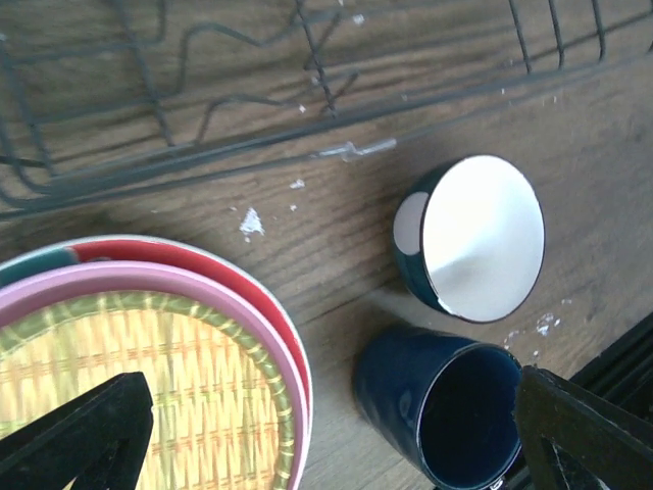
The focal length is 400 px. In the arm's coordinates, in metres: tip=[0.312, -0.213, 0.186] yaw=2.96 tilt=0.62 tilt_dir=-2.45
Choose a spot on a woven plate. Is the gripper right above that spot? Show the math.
Woven plate: pixel (222, 433)
Spot straight below the gripper: (230, 318)
Offset right in the picture ≈ -0.003 m
Offset up in the picture ≈ -0.067 m
Picture right, in the arm's axes = (cos(yaw), sin(yaw)) = (cos(2.96), sin(2.96)) = (-0.984, 0.181)
Picture up, in the arm's axes = (-sin(yaw), cos(yaw)) = (-0.181, -0.984)
Move = offset right × picture right + offset up × picture up = -0.003 × (-0.984, 0.181) + (-0.067) × (-0.181, -0.984) = (0.015, 0.065) m
New position = tip + move = (0.312, -0.213) + (0.015, 0.065) = (0.327, -0.148) m
Distance to move = √(0.015² + 0.065²) = 0.067 m
Lined up (within 0.02 m)? 0.067 ≥ 0.02, so no
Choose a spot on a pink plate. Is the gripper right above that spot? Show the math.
Pink plate: pixel (37, 291)
Spot straight below the gripper: (230, 318)
Offset right in the picture ≈ -0.089 m
Offset up in the picture ≈ 0.018 m
Picture right, in the arm's axes = (cos(yaw), sin(yaw)) = (cos(2.96), sin(2.96)) = (-0.984, 0.181)
Picture up, in the arm's axes = (-sin(yaw), cos(yaw)) = (-0.181, -0.984)
Move = offset right × picture right + offset up × picture up = -0.089 × (-0.984, 0.181) + 0.018 × (-0.181, -0.984) = (0.084, -0.034) m
New position = tip + move = (0.312, -0.213) + (0.084, -0.034) = (0.396, -0.247) m
Distance to move = √(0.084² + (-0.034)²) = 0.091 m
Lined up (within 0.02 m)? 0.091 ≥ 0.02, so no
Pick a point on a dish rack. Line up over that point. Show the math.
Dish rack: pixel (148, 96)
Spot straight below the gripper: (230, 318)
Offset right in the picture ≈ -0.042 m
Offset up in the picture ≈ 0.131 m
Picture right, in the arm's axes = (cos(yaw), sin(yaw)) = (cos(2.96), sin(2.96)) = (-0.984, 0.181)
Picture up, in the arm's axes = (-sin(yaw), cos(yaw)) = (-0.181, -0.984)
Move = offset right × picture right + offset up × picture up = -0.042 × (-0.984, 0.181) + 0.131 × (-0.181, -0.984) = (0.018, -0.137) m
New position = tip + move = (0.312, -0.213) + (0.018, -0.137) = (0.330, -0.350) m
Distance to move = √(0.018² + (-0.137)²) = 0.138 m
Already lined up (within 0.02 m)? 0.138 ≥ 0.02, so no
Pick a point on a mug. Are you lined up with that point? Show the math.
Mug: pixel (445, 395)
Spot straight below the gripper: (230, 318)
Offset right in the picture ≈ 0.161 m
Offset up in the picture ≈ -0.071 m
Picture right, in the arm's axes = (cos(yaw), sin(yaw)) = (cos(2.96), sin(2.96)) = (-0.984, 0.181)
Picture up, in the arm's axes = (-sin(yaw), cos(yaw)) = (-0.181, -0.984)
Move = offset right × picture right + offset up × picture up = 0.161 × (-0.984, 0.181) + (-0.071) × (-0.181, -0.984) = (-0.146, 0.099) m
New position = tip + move = (0.312, -0.213) + (-0.146, 0.099) = (0.166, -0.114) m
Distance to move = √((-0.146)² + 0.099²) = 0.176 m
Lined up (within 0.02 m)? 0.176 ≥ 0.02, so no
